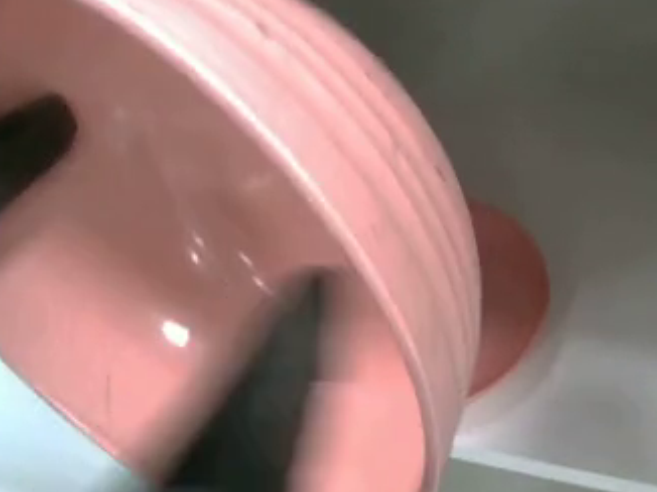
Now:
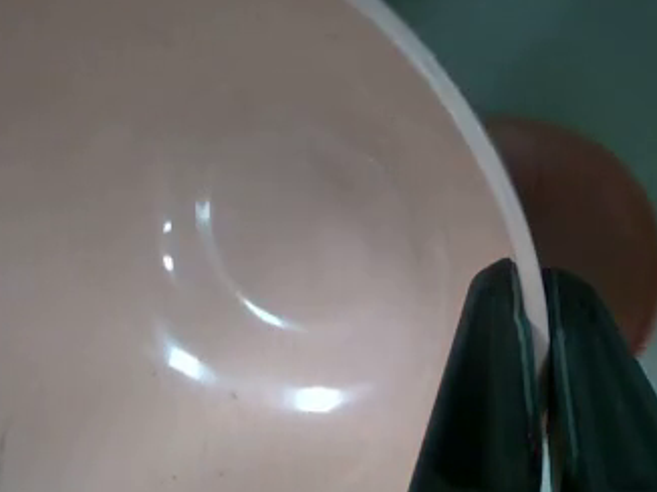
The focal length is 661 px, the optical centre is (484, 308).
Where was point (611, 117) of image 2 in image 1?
[524, 204]
